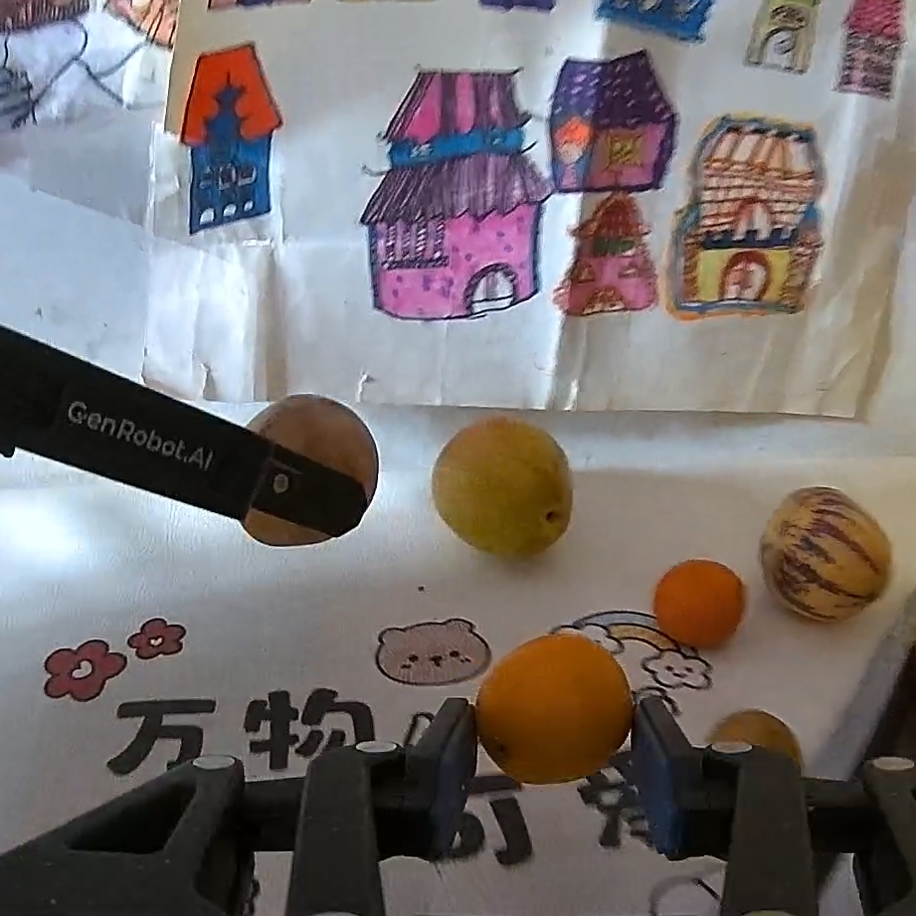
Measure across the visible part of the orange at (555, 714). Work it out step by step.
True size ≈ 2.8 cm
Edges: (529, 641), (578, 778)
Size in pixels = √((578 - 529)² + (778 - 641)²) = 145 px
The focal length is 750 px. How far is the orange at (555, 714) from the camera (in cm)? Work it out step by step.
Distance = focal length · true size / size in pixels = 750 · 2.8 / 145 = 14.5 cm
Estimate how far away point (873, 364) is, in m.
0.389
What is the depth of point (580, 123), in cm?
27.8
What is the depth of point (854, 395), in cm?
39.7
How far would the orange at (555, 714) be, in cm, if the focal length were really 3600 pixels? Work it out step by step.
Distance = focal length · true size / size in pixels = 3600 · 2.8 / 145 = 69.5 cm
